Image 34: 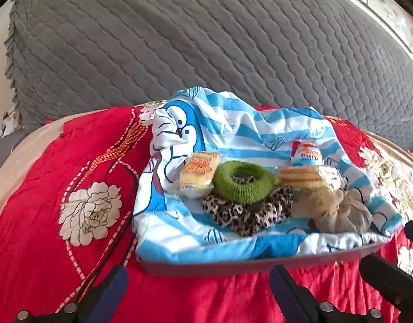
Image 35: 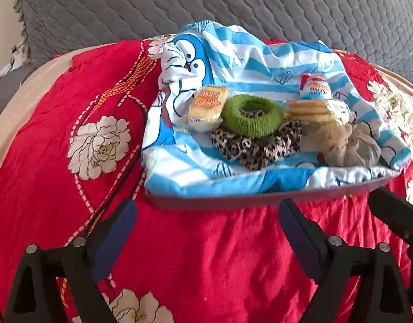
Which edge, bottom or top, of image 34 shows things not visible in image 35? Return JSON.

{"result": "top"}

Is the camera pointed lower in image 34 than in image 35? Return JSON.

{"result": "no"}

